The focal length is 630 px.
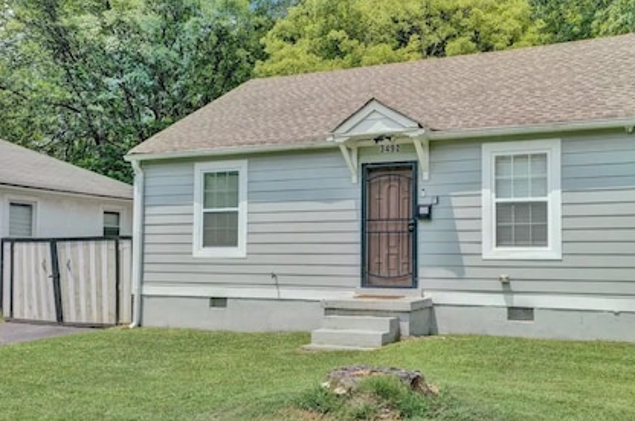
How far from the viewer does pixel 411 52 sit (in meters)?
17.3

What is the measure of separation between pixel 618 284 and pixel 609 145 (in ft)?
5.60

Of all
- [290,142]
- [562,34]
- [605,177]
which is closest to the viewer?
[605,177]

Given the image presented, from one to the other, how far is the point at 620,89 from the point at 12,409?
764 cm

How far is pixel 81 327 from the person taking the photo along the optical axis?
10.6 m

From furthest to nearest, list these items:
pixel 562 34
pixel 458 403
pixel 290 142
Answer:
pixel 562 34
pixel 290 142
pixel 458 403

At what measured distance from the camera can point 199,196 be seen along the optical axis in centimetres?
1027

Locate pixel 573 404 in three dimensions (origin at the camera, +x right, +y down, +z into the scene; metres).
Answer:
(1.94, 1.48, 4.59)

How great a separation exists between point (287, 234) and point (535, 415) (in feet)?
18.8

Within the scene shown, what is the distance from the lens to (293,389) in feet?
16.8

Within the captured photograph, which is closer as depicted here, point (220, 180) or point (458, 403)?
point (458, 403)

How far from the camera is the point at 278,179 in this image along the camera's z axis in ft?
31.8

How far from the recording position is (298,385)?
17.6 ft

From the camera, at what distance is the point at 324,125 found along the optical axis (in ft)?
31.7

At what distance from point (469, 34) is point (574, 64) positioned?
8.15 meters

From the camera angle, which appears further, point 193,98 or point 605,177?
point 193,98

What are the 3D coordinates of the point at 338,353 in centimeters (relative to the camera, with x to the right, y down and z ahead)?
(24, 163, 715)

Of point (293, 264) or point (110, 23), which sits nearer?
point (293, 264)

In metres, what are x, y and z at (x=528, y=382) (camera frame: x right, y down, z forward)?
(1.87, 1.52, 5.37)

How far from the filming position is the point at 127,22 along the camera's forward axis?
62.3 feet

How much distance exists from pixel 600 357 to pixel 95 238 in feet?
26.3

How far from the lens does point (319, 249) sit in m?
9.26

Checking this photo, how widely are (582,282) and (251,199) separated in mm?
5009
